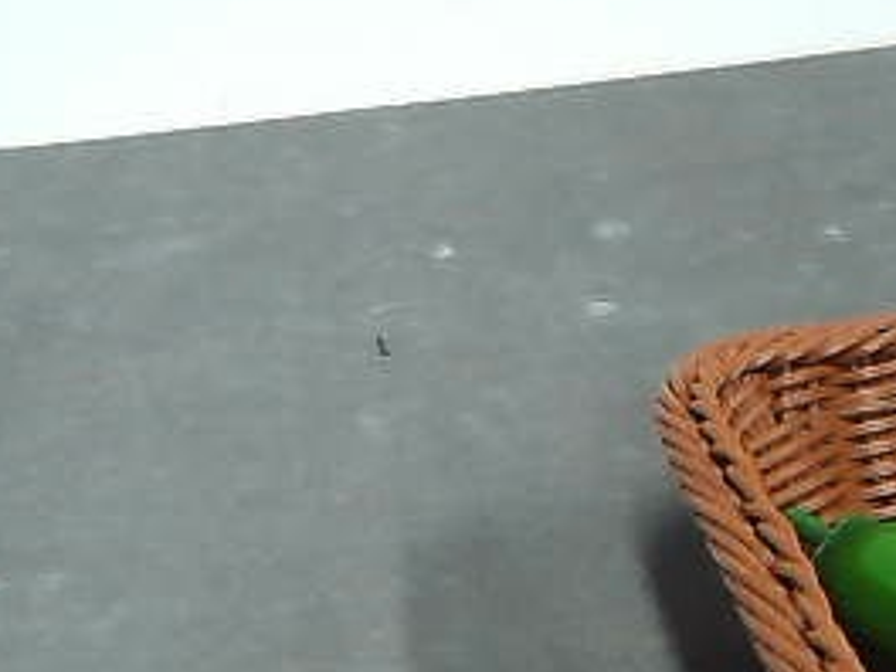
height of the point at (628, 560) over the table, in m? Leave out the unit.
0.000
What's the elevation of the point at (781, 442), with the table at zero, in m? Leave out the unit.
0.045
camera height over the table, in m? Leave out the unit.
0.219
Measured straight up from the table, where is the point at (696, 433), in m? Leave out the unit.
0.060
